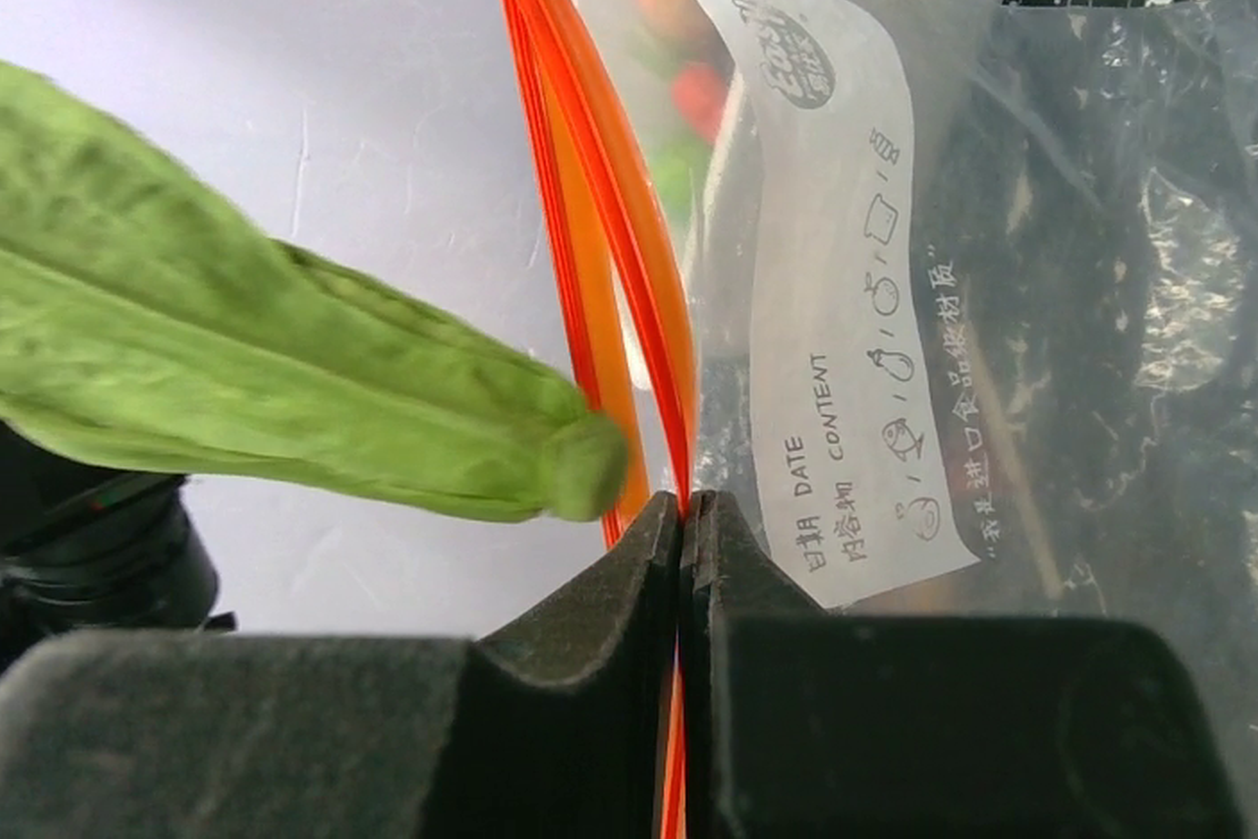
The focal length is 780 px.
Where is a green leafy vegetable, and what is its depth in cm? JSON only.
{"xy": [188, 351], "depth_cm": 15.5}
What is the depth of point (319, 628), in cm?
63.8
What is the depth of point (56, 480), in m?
0.221
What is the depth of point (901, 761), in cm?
3.0
